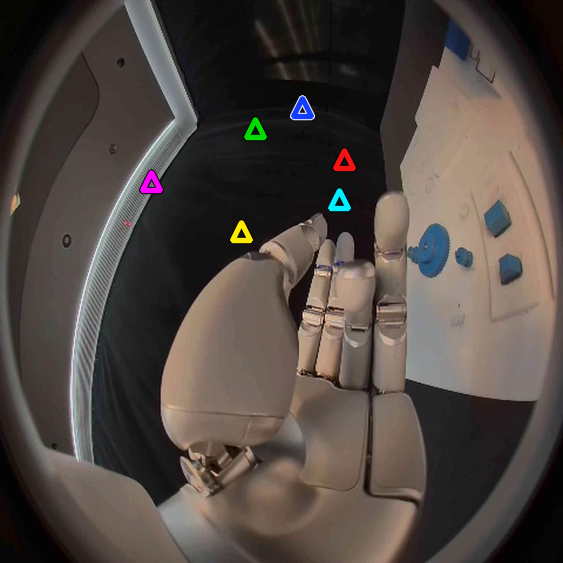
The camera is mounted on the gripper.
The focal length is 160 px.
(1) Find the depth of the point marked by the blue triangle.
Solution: 85.3 centimeters.
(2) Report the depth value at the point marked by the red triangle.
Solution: 69.8 centimeters.
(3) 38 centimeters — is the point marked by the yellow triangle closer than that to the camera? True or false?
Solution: False.
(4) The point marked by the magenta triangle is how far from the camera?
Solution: 103.9 centimeters.
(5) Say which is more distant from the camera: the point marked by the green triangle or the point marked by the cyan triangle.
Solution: The point marked by the green triangle.
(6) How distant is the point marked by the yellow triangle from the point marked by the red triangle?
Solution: 59.7 centimeters.
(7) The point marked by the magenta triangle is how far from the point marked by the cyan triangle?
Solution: 155.3 centimeters.
